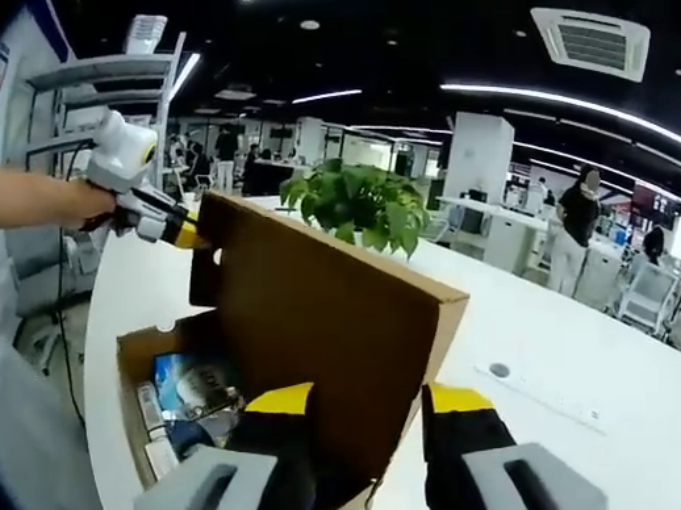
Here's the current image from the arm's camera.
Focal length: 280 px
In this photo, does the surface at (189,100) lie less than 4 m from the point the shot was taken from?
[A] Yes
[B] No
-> [B]
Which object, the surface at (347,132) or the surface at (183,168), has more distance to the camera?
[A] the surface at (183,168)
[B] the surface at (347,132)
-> [B]
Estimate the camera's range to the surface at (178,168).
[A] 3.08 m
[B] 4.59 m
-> [B]
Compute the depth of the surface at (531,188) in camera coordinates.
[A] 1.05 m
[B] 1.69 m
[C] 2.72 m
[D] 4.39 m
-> [D]
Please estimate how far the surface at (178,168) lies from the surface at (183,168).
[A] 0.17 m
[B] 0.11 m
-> [B]
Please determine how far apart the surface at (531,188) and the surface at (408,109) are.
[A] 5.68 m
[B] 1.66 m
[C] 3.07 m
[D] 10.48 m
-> [C]
